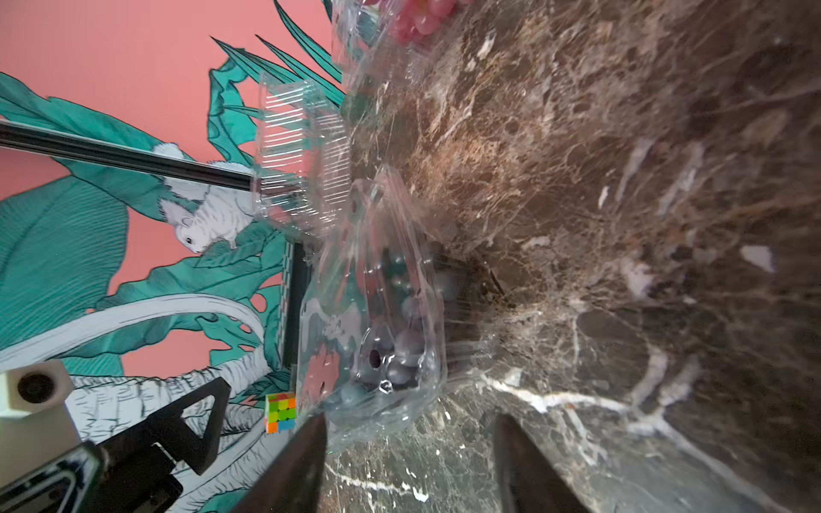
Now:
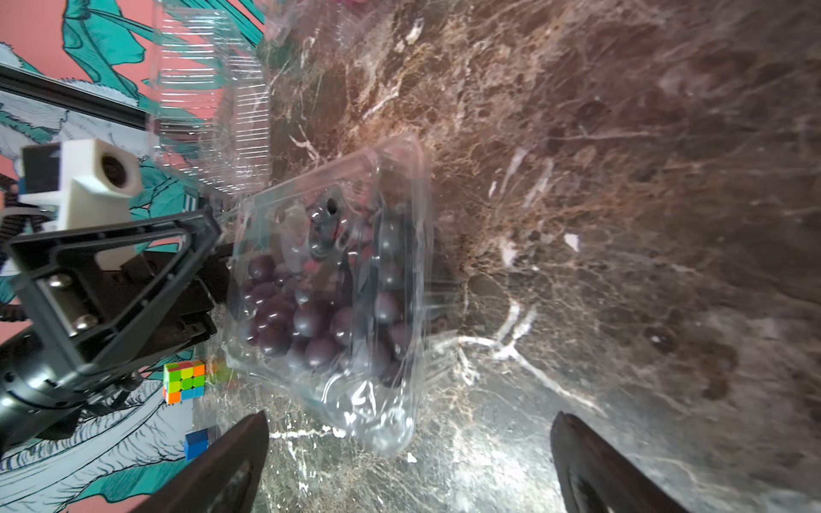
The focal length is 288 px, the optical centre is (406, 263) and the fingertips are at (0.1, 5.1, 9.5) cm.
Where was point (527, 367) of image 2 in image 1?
[693, 452]
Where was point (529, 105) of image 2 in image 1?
[651, 82]
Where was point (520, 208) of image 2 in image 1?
[652, 217]
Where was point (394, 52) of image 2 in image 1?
[464, 73]
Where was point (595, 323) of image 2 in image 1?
out of view
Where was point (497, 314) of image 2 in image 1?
[628, 367]
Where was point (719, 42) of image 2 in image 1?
out of view
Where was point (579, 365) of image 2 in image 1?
[808, 465]
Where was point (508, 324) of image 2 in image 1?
[648, 382]
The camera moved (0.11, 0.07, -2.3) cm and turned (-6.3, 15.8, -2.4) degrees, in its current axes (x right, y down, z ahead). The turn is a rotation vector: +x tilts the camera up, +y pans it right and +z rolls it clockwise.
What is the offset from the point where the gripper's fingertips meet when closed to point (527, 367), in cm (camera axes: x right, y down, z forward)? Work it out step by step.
Same point in image 1: (693, 452)
Lens distortion: small, but non-square pixels can throw off triangulation
Depth ≈ 14.6 cm
Right of the camera ≈ 6.2 cm
Down from the camera ≈ 4.9 cm
From the fingertips = (right, down, depth) - fingertips = (6.2, 4.9, 14.6) - (0.1, 5.1, 9.5) = (6.1, -0.2, 5.1) cm
Between the fingers? no
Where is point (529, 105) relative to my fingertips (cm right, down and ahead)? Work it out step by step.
Same point in image 1: (651, 82)
Lens distortion: small
Corrected for the turn = (651, 82) rotated by (6.3, -15.8, 2.4) degrees = (555, 80)
Parallax in x = 555 - 529 = 26 px
Pixels from centre = 555 - 406 = 149 px
Depth = (focal length · move right - pixels from centre · move ahead) / parallax = (288 · 0.11 - 149 · (-2.3)) / 26 = (31.68 - (-342.7)) / 26 = 374.38 / 26 = 14.4 cm
Right of the camera ≈ 6.2 cm
Down from the camera ≈ -7.4 cm
From the fingertips = (right, down, depth) - fingertips = (6.2, -7.4, 14.4) - (0.1, 5.1, 9.5) = (6.1, -12.5, 4.9) cm
Between the fingers? no
